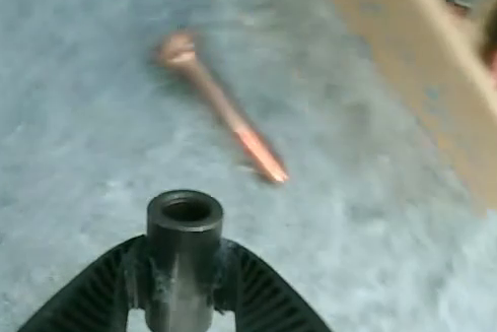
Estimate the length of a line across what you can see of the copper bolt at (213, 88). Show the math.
Actual size ≈ 6.5 cm
Edge pixels: (166, 38), (278, 158)
Apparent size = √((278 − 166)² + (158 − 38)²) = 164 px
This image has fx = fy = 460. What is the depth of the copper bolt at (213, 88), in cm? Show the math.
Depth = focal length × actual size / apparent size = 460 × 6.5 / 164 = 18.2 cm
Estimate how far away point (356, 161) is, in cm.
19.3
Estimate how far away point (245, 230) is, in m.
0.193
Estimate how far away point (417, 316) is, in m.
0.199
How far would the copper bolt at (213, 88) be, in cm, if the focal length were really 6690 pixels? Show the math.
Depth = focal length × actual size / apparent size = 6690 × 6.5 / 164 = 265.2 cm
